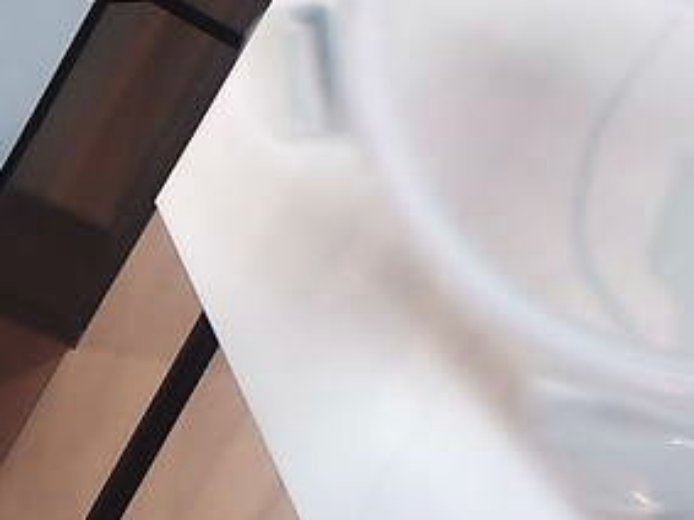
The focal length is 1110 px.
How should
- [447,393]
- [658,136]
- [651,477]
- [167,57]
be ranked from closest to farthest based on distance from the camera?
1. [651,477]
2. [658,136]
3. [447,393]
4. [167,57]

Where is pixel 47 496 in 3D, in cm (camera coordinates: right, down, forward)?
(-58.4, 46.2, 217.9)

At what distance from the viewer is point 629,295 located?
1.046 feet

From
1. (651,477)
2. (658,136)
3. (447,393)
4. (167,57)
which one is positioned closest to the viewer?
(651,477)

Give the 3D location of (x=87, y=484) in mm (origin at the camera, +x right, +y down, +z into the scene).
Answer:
(-472, 408, 2034)

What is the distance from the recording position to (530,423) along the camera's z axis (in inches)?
13.28

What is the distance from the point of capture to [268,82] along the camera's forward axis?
0.60 metres

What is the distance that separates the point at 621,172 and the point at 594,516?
3.83 inches

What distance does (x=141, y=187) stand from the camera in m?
2.33

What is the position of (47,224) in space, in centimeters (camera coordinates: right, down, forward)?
(-62.6, -7.1, 229.1)

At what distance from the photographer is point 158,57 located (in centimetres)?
223.3

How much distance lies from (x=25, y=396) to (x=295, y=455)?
213.2 centimetres

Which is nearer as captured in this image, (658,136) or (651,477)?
(651,477)

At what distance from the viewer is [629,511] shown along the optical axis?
0.976 feet

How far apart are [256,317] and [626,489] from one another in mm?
233

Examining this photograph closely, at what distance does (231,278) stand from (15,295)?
1909 millimetres

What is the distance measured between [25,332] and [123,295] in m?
0.28

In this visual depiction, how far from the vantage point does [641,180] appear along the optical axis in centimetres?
32.9

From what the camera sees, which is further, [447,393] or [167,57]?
[167,57]

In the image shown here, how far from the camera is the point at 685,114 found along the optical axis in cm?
32.4

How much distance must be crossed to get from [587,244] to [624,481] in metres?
0.07

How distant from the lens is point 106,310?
229.9 cm

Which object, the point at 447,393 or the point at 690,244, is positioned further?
the point at 447,393
